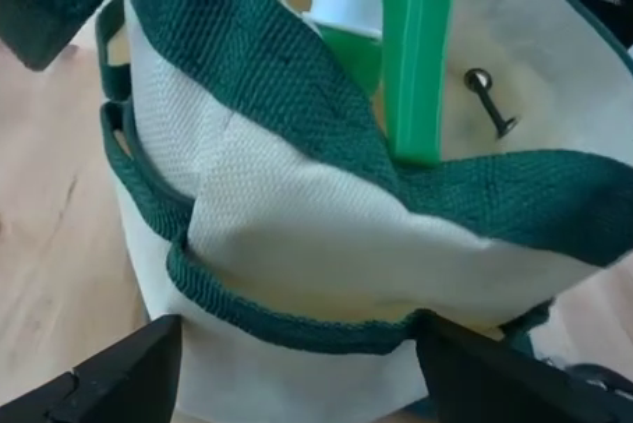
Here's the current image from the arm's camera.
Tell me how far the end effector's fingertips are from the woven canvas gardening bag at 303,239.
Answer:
35 mm
